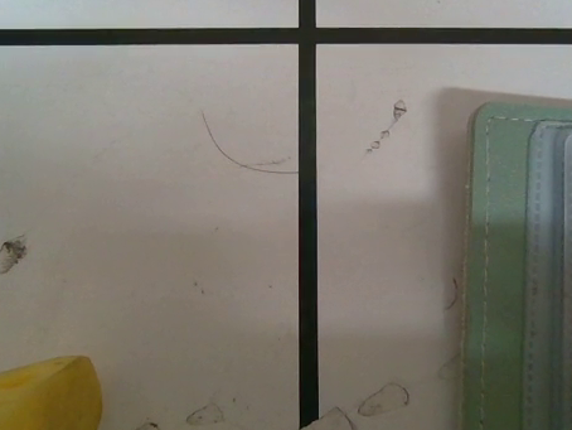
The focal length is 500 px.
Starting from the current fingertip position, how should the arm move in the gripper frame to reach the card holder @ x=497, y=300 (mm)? Shift 31 mm to the right, 10 mm up and 13 mm forward.
